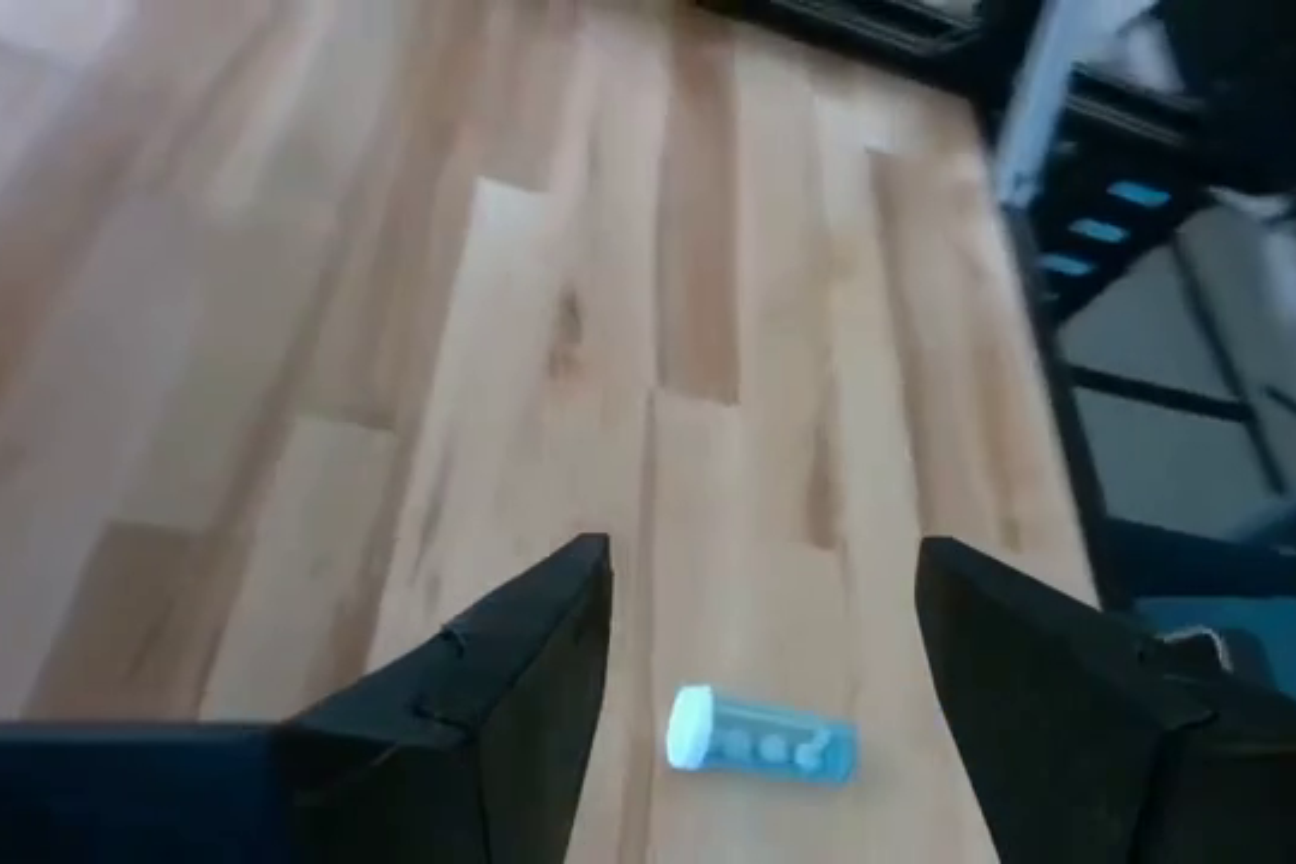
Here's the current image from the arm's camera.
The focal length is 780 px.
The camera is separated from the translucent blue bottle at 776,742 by 27.3 cm.
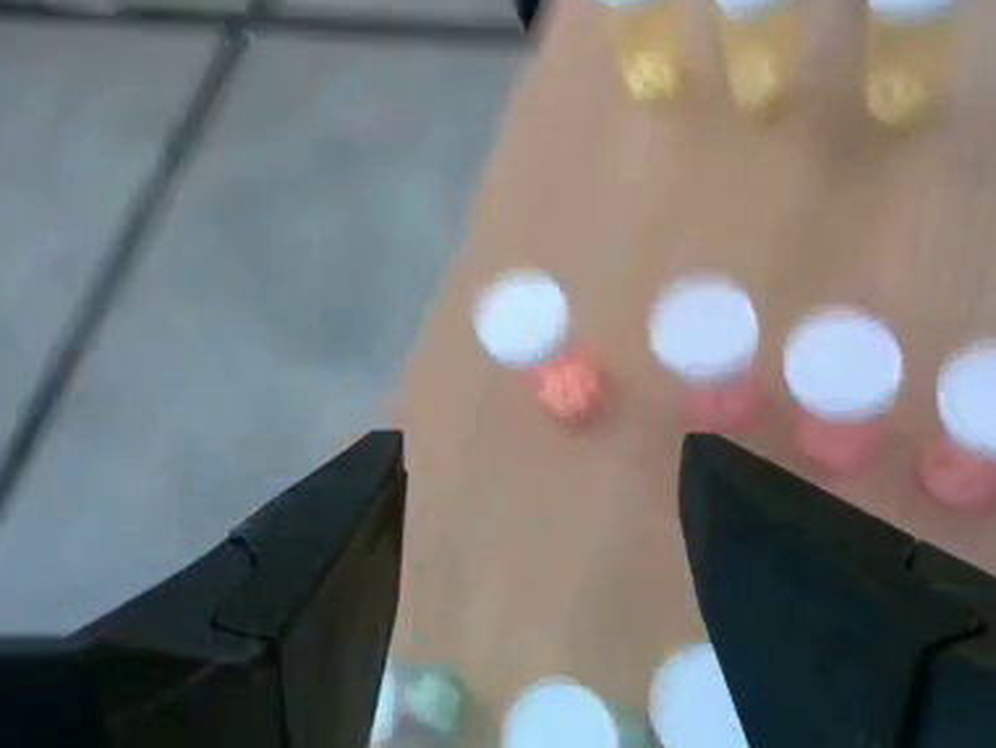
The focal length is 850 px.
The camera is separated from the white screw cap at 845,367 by 20.2 cm.
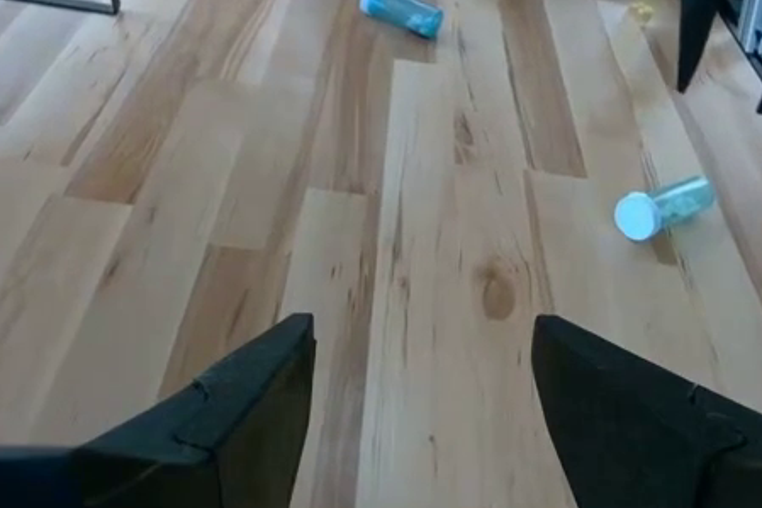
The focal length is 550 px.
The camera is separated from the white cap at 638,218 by 31.7 cm.
